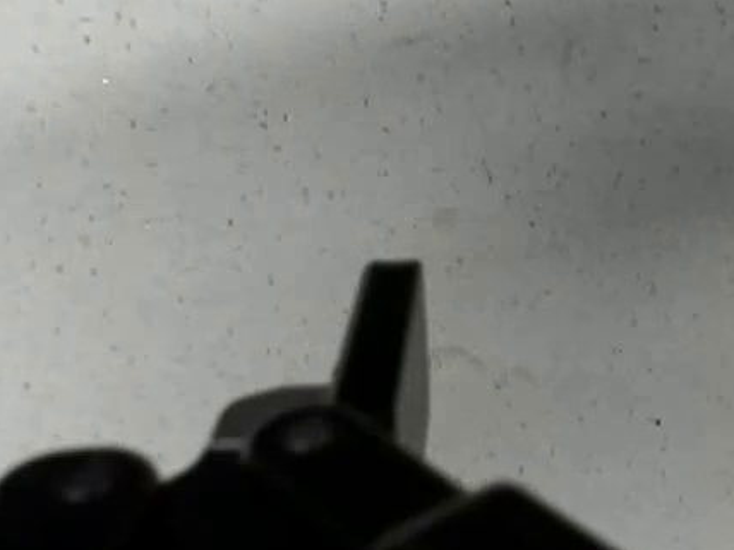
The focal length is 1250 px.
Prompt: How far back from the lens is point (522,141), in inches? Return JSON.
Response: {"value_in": 18.8}

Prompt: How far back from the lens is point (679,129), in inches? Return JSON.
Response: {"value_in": 18.8}

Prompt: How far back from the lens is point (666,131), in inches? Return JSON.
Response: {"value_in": 18.8}

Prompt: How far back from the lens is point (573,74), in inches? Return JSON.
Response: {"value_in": 18.3}

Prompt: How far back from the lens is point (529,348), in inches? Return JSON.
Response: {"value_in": 20.3}

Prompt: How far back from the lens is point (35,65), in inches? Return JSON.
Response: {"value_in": 17.9}

